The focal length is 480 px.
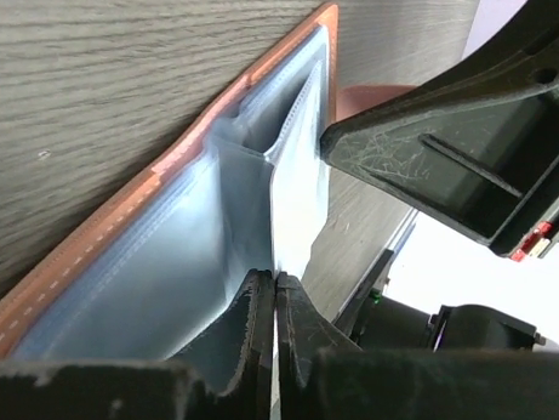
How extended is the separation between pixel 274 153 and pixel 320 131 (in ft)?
0.15

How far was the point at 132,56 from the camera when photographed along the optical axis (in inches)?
3.59

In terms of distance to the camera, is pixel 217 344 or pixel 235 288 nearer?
pixel 217 344

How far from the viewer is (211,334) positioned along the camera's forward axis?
0.303 ft

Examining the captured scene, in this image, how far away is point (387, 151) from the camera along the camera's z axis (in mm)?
172

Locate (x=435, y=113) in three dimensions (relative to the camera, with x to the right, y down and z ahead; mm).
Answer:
(54, -33, 166)

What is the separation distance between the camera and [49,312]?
0.09 m

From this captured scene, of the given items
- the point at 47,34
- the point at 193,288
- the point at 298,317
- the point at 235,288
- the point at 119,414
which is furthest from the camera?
the point at 235,288

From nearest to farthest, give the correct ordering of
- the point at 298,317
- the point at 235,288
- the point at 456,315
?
the point at 298,317, the point at 235,288, the point at 456,315

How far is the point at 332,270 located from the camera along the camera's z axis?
312mm

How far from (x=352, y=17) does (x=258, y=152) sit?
87 mm

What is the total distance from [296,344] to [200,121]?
59mm

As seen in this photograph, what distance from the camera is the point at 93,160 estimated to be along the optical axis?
9.1 cm

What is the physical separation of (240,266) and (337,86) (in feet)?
0.30

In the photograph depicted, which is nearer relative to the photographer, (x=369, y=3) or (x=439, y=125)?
(x=439, y=125)

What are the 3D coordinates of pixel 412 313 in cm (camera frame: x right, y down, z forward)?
(12.1, 9.4, 42.9)

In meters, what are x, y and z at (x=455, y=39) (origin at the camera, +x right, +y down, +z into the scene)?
(0.169, -0.163, 0.457)

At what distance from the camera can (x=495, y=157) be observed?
0.607 feet

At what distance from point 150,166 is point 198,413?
78 millimetres

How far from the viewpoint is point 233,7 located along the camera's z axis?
0.379ft

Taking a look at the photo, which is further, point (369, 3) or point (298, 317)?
point (369, 3)

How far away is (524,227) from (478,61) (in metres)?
0.07

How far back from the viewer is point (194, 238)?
12.6 centimetres
